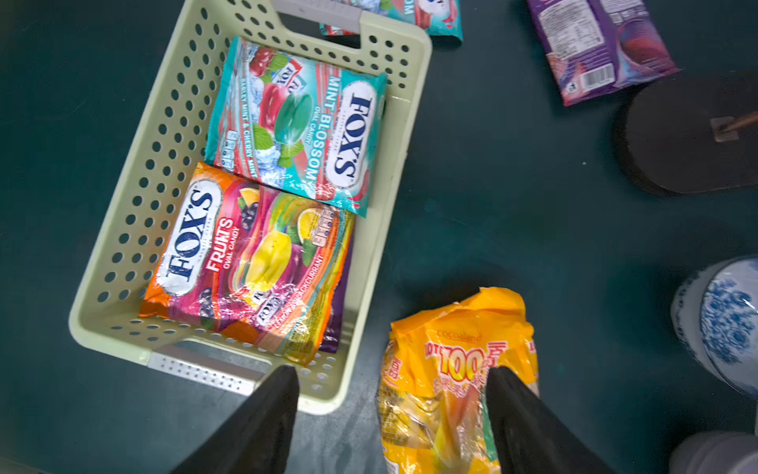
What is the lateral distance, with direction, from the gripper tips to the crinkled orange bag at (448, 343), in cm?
right 5.3

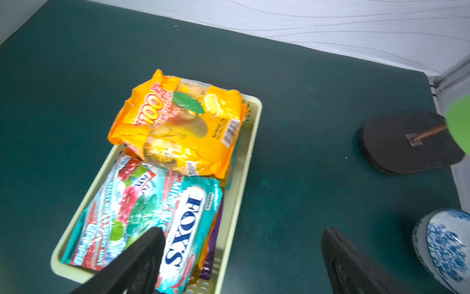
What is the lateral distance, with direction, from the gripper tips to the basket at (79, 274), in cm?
left 19.5

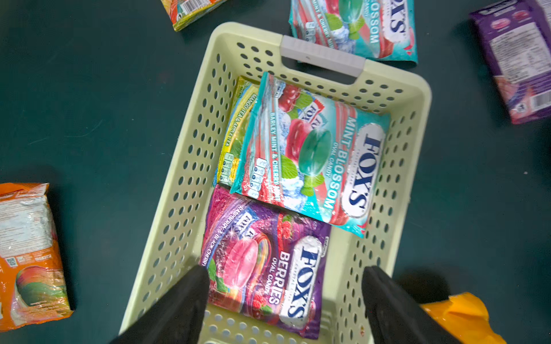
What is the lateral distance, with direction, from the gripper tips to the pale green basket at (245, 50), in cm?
left 3.9

